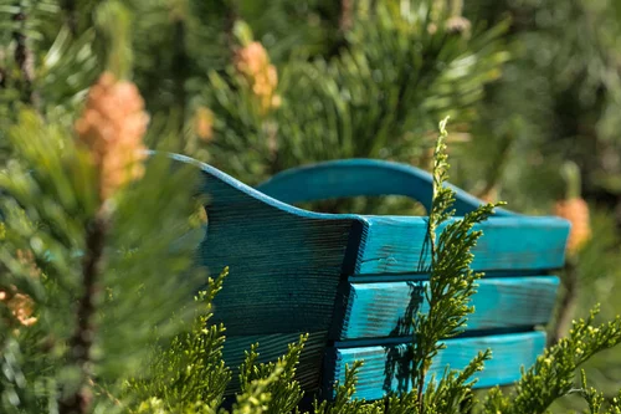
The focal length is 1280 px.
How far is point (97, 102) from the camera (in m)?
0.657
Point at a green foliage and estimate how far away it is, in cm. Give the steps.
Pixel: (445, 267)
Edges: (420, 397), (445, 121)
Span in the image = sqrt((445 - 420)^2 + (397 - 121)^2) = 277 px
Real span ≈ 18.6 cm
Distance from the camera = focal length * real span / span in the image = 1280 * 18.6 / 277 = 85.9 cm
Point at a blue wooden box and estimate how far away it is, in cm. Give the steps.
Pixel: (368, 275)
Edges: (200, 249), (550, 305)
Span in the image = sqrt((550 - 200)^2 + (305 - 249)^2) = 354 px
Real span ≈ 24.3 cm
Distance from the camera = focal length * real span / span in the image = 1280 * 24.3 / 354 = 87.9 cm
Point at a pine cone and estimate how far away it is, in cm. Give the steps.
Pixel: (114, 132)
Edges: (111, 73), (117, 190)
Span in the image = sqrt((117 - 111)^2 + (190 - 73)^2) = 117 px
Real span ≈ 6.0 cm
Distance from the camera = focal length * real span / span in the image = 1280 * 6.0 / 117 = 65.6 cm
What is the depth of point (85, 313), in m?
0.676
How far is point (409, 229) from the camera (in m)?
0.884
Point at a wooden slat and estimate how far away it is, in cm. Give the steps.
Pixel: (410, 299)
Edges: (343, 316), (554, 299)
Span in the image = sqrt((554 - 343)^2 + (316 - 299)^2) = 212 px
Real span ≈ 14.9 cm
Distance from the camera = focal length * real span / span in the image = 1280 * 14.9 / 212 = 90.0 cm
